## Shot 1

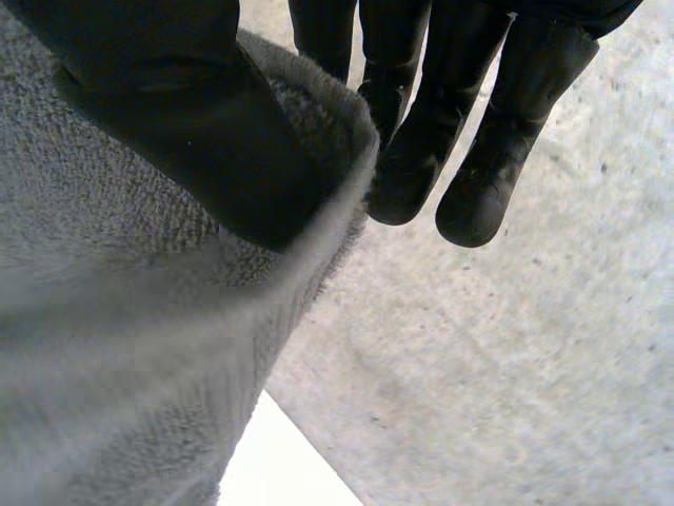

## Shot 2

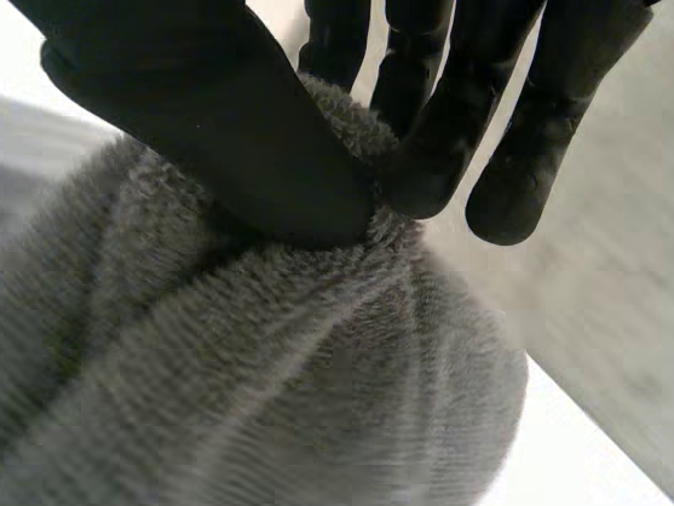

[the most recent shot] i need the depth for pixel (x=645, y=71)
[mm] The depth is 534 mm.
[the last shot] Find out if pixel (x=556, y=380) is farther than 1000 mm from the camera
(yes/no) No
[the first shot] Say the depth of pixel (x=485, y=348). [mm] Maybe 600 mm.
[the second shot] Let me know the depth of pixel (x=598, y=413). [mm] I'd say 549 mm.
